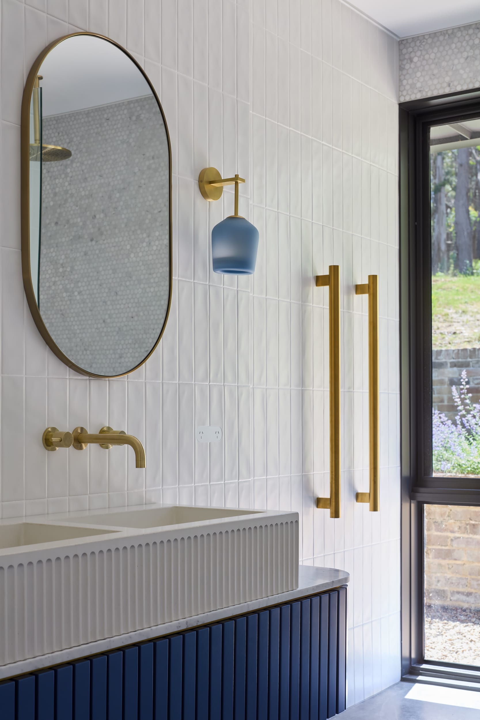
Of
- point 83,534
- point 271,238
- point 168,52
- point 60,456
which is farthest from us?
point 271,238

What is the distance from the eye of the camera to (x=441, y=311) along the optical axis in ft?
10.9

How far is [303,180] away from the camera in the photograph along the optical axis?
2658 mm

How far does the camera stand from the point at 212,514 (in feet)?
5.87

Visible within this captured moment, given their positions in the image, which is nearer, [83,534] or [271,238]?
[83,534]

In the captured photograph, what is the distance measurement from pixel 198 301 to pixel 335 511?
2.92 ft

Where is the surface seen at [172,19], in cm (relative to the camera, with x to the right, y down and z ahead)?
(-17, -88, 205)

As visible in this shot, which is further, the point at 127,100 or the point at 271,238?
the point at 271,238

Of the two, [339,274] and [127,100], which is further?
[339,274]

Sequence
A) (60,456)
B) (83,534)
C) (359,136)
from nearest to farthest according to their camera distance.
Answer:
1. (83,534)
2. (60,456)
3. (359,136)

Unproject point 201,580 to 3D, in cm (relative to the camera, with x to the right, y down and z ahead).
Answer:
(-7, 40, 146)

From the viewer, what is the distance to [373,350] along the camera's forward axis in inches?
112

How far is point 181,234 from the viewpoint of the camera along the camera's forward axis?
6.78ft

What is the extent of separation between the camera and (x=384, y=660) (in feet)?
9.93

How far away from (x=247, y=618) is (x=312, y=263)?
4.75 ft

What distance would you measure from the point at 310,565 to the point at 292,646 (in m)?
0.93

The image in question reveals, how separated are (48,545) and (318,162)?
1900 mm

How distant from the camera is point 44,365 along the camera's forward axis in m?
1.66

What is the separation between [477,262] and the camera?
3238 millimetres

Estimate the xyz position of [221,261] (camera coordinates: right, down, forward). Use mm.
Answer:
(-48, -250, 2031)

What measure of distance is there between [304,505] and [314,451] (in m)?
0.18

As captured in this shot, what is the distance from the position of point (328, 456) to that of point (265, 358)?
517 millimetres

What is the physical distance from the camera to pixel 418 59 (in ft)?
10.6
